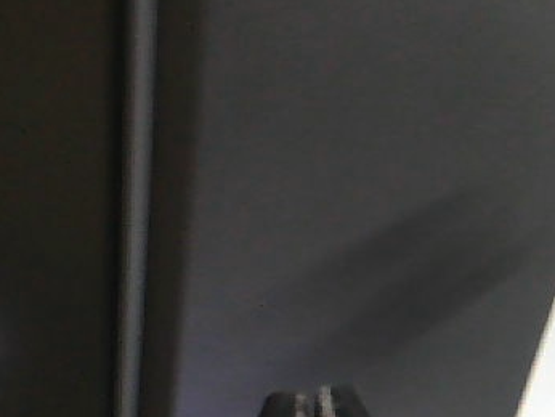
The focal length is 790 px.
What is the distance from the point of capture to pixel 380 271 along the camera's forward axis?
1.944 ft

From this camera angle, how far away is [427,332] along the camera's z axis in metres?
0.68

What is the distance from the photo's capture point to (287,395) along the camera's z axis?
110mm

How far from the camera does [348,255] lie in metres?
0.55

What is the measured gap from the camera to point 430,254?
0.62 metres

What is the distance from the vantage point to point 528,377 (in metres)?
0.84

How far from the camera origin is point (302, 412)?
10.7 cm

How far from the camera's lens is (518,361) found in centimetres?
80.7
